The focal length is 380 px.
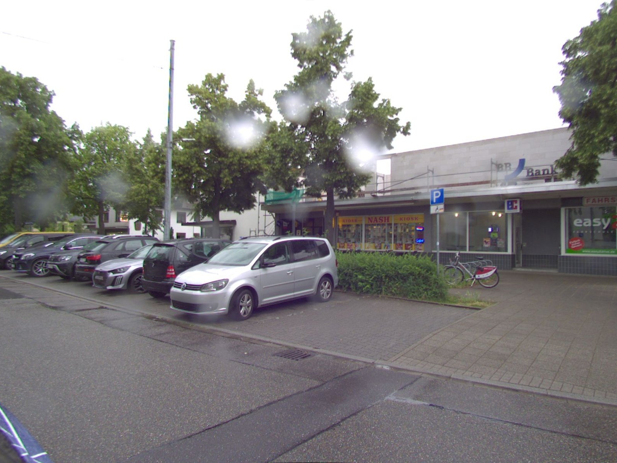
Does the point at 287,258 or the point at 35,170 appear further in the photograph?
the point at 35,170

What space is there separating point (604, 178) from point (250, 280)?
14816 mm

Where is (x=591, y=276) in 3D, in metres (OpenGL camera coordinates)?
(11.28, -1.76, -15.23)

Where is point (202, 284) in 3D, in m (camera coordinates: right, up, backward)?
(-2.00, -0.96, -7.28)

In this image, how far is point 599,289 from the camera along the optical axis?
11.8 metres

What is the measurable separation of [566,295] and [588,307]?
1.96 meters

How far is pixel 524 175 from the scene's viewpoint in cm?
1764

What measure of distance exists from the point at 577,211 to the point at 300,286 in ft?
58.8

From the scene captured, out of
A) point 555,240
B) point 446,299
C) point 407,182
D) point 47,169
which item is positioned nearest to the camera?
point 446,299

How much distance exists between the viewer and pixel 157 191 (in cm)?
2993

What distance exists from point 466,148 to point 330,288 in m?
13.4

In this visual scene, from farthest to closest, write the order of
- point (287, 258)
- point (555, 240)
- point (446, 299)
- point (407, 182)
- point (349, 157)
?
point (407, 182) → point (555, 240) → point (349, 157) → point (446, 299) → point (287, 258)

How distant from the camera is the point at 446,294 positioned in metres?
9.78

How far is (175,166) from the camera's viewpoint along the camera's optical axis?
795 inches

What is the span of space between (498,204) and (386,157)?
6.60 metres

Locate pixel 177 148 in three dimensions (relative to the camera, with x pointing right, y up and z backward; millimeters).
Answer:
(-6887, 4225, -20275)

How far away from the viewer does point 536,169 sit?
1731 cm

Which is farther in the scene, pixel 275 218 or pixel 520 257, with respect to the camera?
pixel 275 218

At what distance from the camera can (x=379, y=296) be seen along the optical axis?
10.2m

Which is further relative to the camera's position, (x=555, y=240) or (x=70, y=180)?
(x=70, y=180)

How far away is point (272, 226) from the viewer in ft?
111

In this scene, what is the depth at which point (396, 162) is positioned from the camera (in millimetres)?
21954

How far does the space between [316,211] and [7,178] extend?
21.2 m
